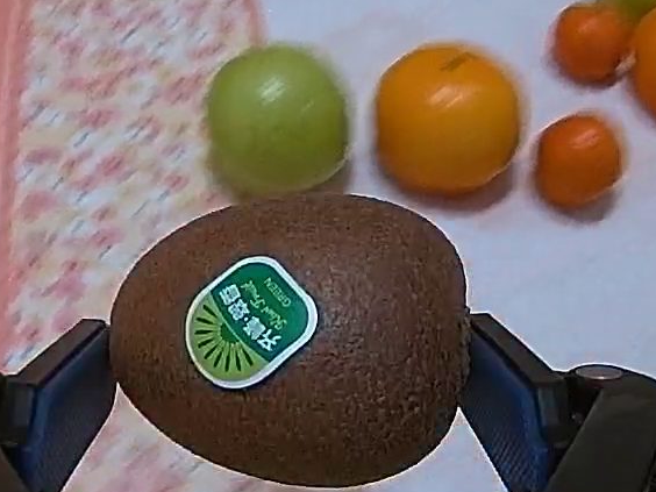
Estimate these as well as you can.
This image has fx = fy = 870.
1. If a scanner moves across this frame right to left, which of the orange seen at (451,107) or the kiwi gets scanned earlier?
the orange
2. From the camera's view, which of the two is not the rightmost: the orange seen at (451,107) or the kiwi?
the kiwi
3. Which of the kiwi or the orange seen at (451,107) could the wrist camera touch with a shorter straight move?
the kiwi
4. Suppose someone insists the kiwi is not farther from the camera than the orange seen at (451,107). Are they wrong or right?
right
